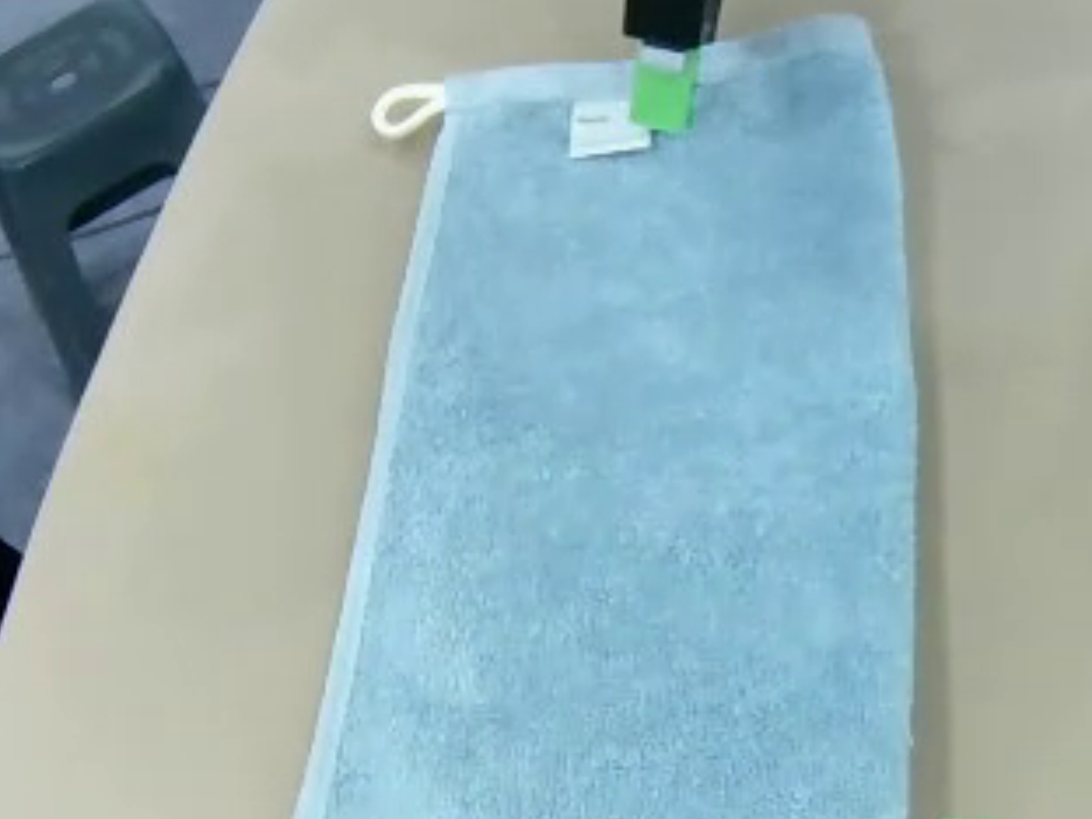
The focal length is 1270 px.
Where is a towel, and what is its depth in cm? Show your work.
Pixel: (628, 624)
Edges: (373, 468), (911, 508)
Apparent size = sqrt((911 - 373)**2 + (508 - 468)**2) = 539 px
Actual size ~ 17.2 cm
Distance from the camera = focal length * actual size / apparent size = 1270 * 17.2 / 539 = 40.5 cm
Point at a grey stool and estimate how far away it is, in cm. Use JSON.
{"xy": [82, 113], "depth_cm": 121.7}
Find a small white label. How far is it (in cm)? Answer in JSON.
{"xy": [603, 131], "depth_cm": 47.7}
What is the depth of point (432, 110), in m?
0.490
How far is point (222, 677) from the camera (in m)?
0.365
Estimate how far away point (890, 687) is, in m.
0.359
